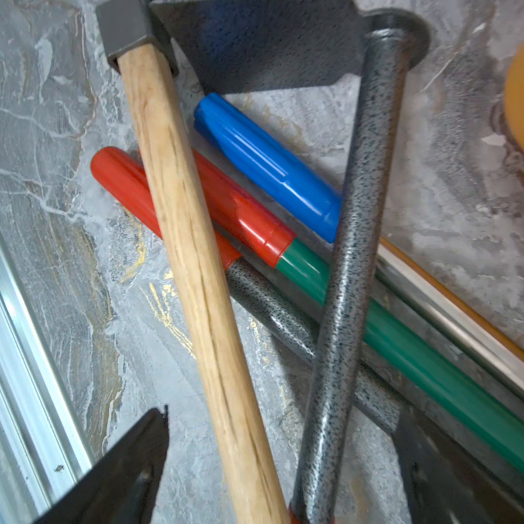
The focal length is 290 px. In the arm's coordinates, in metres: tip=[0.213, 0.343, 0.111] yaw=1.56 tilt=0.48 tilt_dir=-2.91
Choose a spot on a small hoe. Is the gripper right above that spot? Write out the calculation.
Small hoe: pixel (355, 236)
Going straight down, the gripper lands at: (300, 354)
Error right in the picture ~ 0.027 m
Error up in the picture ~ 0.060 m
Picture right, in the arm's axes = (cos(yaw), sin(yaw)) = (cos(1.56), sin(1.56)) = (0.011, 1.000)
Picture up, in the arm's axes = (-sin(yaw), cos(yaw)) = (-1.000, 0.011)
Move = error right * picture right + error up * picture up = 0.027 * (0.011, 1.000) + 0.060 * (-1.000, 0.011) = (-0.060, 0.028) m
New position = tip + move = (0.213, 0.343) + (-0.060, 0.028) = (0.153, 0.371) m
Length of the move = sqrt((-0.060)**2 + 0.028**2) = 0.066 m
Lined up (within 0.02 m)? 0.066 >= 0.02, so no
